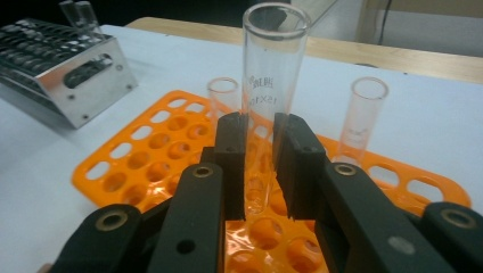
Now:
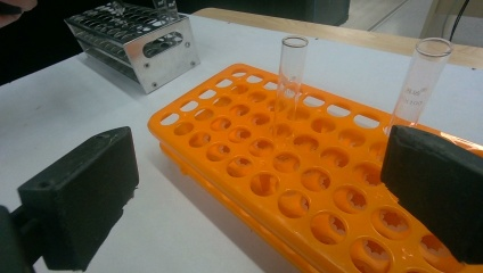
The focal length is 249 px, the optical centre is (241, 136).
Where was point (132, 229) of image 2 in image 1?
out of view
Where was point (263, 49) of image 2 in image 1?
[206, 64]
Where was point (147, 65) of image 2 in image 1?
[72, 96]
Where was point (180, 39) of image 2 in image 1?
[110, 61]
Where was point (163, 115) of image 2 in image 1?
[89, 166]
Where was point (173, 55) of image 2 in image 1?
[103, 81]
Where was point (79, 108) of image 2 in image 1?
out of view
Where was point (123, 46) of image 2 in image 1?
[35, 78]
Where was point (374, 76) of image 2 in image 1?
[318, 87]
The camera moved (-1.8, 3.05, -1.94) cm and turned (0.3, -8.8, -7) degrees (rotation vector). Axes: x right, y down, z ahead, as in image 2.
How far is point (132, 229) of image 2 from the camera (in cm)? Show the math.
Match in image 1: out of view, so can't triangulate
Depth ≈ 20.1 cm
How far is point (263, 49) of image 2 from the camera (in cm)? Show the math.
Match in image 1: (206, 64)
Lens distortion: small
Corrected for the turn = (206, 64) rotated by (-0.3, 8.8, 7) degrees = (253, 65)
Shift in y = 65 - 49 = 16 px
Pixels from centre = 65 - 136 = -71 px
Depth = (focal length * move down - pixels from centre * move ahead) / shift = (249 * 3.05 - (-71) * (-1.94)) / 16 = (759.45 - 137.74) / 16 = 621.71 / 16 = 38.9 cm
